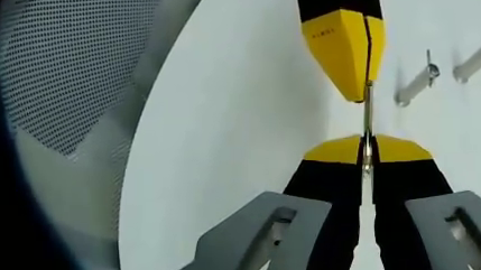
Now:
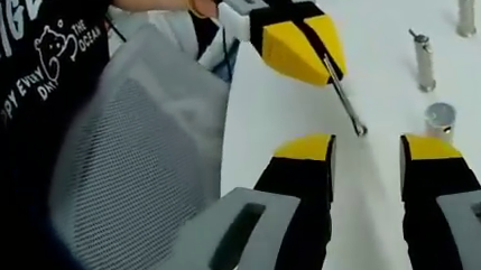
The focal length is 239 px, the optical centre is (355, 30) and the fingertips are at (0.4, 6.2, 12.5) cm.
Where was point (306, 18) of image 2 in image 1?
[370, 17]
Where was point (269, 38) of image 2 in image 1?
[336, 23]
